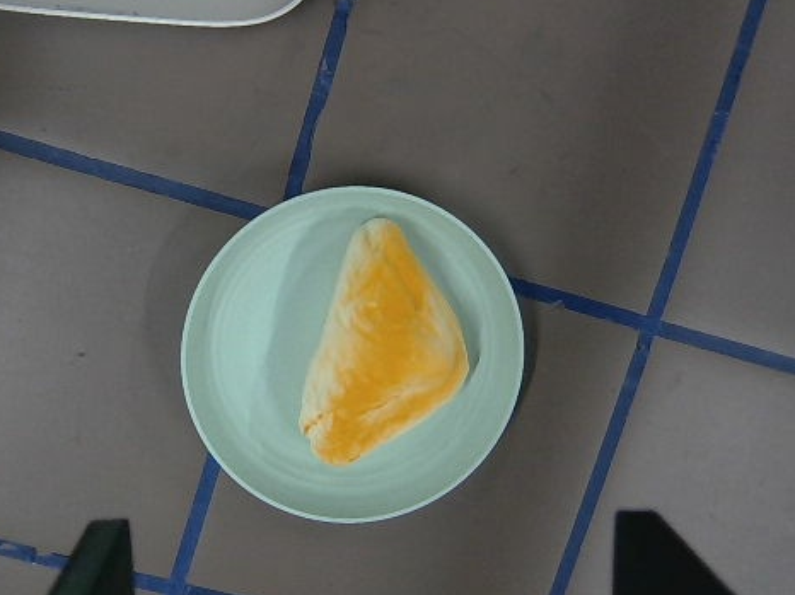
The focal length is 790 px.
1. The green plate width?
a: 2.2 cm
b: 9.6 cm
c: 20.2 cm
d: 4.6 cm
c
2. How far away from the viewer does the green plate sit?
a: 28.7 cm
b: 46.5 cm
b
